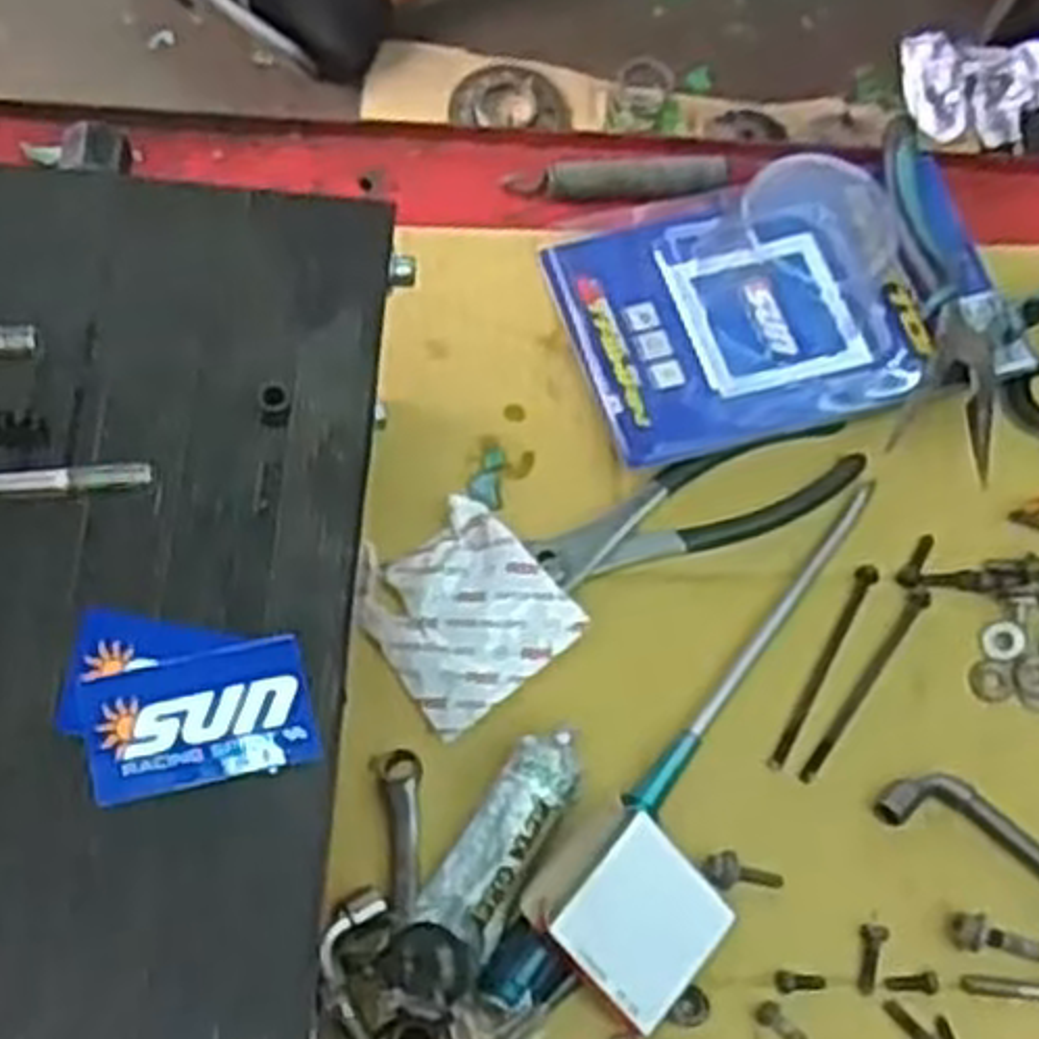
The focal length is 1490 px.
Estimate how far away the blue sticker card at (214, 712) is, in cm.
48.2
